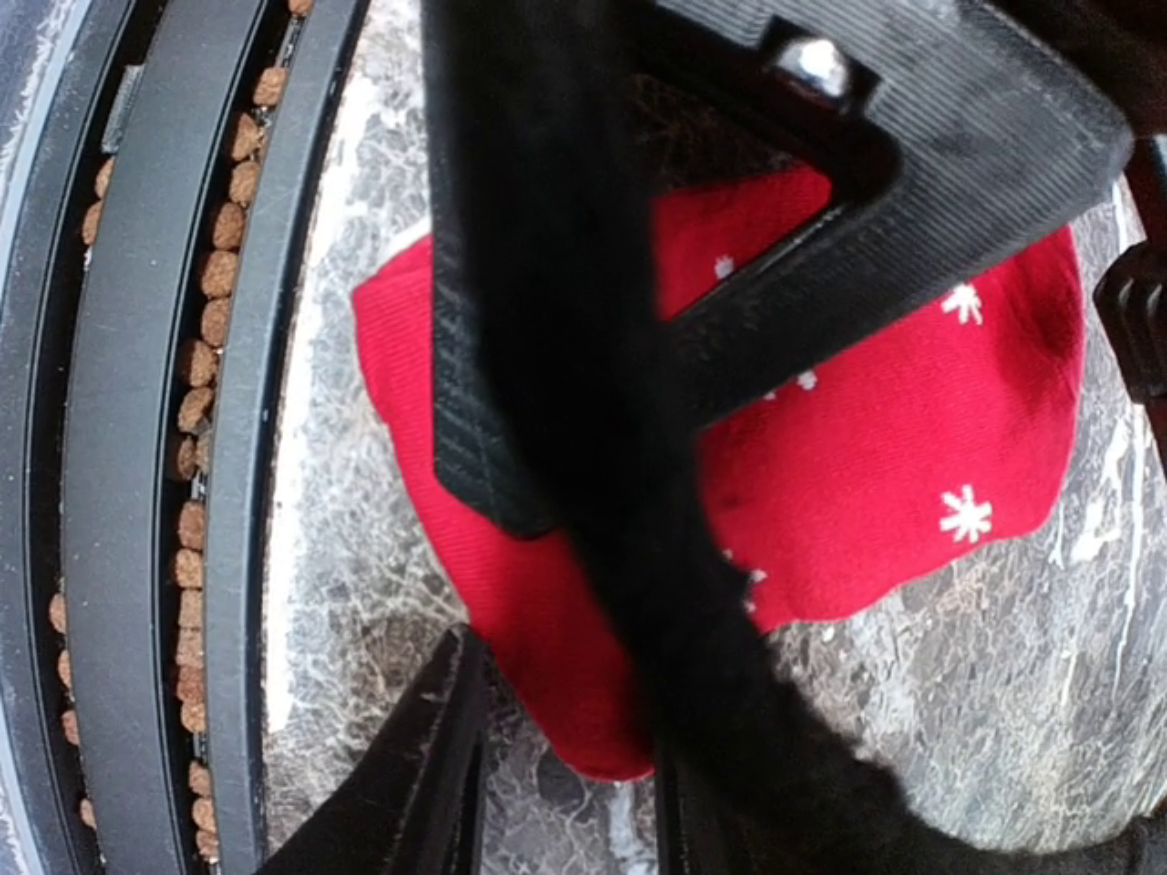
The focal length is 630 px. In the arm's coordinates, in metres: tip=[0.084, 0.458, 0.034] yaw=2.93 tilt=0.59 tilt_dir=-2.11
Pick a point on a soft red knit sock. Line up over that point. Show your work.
Soft red knit sock: pixel (918, 451)
Spot straight below the gripper: (551, 621)
Error right in the image: about 0.069 m
Error up in the image: about 0.026 m
Image right, in the arm's axes = (cos(yaw), sin(yaw)) = (cos(2.93), sin(2.93)) = (-0.978, 0.210)
Image up, in the arm's axes = (-sin(yaw), cos(yaw)) = (-0.210, -0.978)
Move = error right * image right + error up * image up = 0.069 * (-0.978, 0.210) + 0.026 * (-0.210, -0.978) = (-0.073, -0.011) m
Target = tip + move = (0.084, 0.458) + (-0.073, -0.011) = (0.011, 0.447) m
Length of the move = sqrt((-0.073)^2 + (-0.011)^2) = 0.074 m
Lined up before moving (within 0.02 m)? 0.074 >= 0.02, so no
